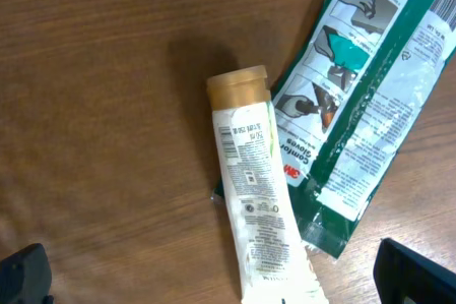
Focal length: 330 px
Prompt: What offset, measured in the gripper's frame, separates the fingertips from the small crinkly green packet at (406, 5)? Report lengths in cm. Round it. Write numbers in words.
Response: Seventeen centimetres to the right, six centimetres up and twenty-four centimetres forward.

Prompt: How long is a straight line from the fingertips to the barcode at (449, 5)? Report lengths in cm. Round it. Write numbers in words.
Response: Thirty-three centimetres.

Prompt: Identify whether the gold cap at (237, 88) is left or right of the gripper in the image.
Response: Right.

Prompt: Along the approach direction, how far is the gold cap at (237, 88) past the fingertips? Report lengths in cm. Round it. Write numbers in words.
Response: Sixteen centimetres.

